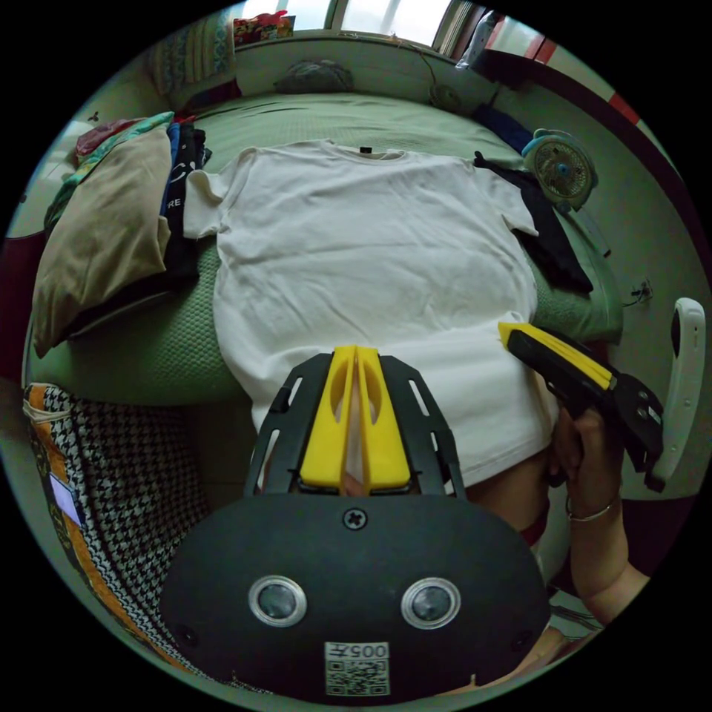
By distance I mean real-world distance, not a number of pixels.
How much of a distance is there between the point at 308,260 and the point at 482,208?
1.419 feet

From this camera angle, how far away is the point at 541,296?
335 millimetres

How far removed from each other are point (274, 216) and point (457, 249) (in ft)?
1.068

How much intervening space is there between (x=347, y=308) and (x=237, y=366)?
171 mm

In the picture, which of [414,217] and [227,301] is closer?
[227,301]

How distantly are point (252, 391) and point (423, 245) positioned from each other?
35.4cm

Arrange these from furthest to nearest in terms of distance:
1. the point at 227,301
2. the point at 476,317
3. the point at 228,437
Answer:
1. the point at 228,437
2. the point at 476,317
3. the point at 227,301

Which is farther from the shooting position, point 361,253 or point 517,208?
point 517,208

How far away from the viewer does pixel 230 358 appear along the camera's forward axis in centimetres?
25.6

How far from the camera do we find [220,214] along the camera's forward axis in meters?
0.274

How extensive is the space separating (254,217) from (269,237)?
6.3 centimetres

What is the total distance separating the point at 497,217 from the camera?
35.6 cm

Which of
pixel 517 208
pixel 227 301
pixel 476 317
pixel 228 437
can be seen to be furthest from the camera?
pixel 228 437

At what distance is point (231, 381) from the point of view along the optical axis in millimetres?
278

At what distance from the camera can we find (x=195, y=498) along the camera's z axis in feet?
1.853

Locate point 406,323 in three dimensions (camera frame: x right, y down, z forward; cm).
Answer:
(6.8, -5.4, 29.0)

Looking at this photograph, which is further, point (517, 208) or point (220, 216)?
point (517, 208)

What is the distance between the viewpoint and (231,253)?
0.878 ft

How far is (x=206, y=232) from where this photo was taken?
25.0cm

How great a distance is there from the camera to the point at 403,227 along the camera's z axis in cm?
31.3

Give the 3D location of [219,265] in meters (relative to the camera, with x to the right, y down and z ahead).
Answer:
(-0.223, -0.154, 0.269)

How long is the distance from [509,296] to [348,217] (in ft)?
1.061

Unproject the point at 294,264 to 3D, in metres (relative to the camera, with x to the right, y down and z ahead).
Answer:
(-0.095, -0.143, 0.280)
